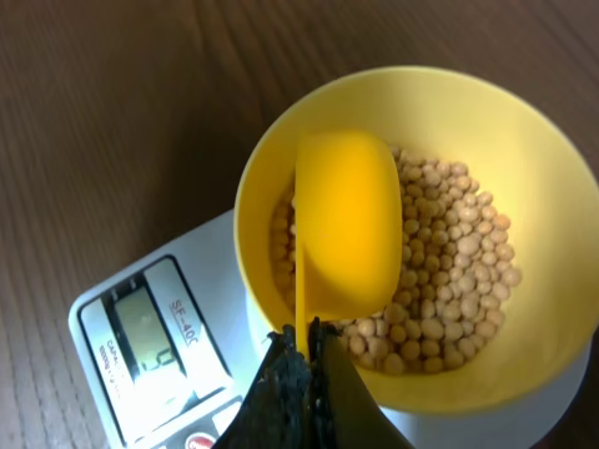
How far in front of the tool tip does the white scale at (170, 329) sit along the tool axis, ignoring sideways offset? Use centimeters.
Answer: 7.6 centimeters
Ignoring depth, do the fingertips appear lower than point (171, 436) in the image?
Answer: no
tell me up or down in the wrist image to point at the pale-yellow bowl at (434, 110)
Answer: up
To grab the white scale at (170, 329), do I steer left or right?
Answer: left
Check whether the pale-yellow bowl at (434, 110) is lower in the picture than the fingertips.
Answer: no
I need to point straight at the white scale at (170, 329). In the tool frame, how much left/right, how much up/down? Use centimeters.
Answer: 5.7 centimeters to the left, 5.1 centimeters down
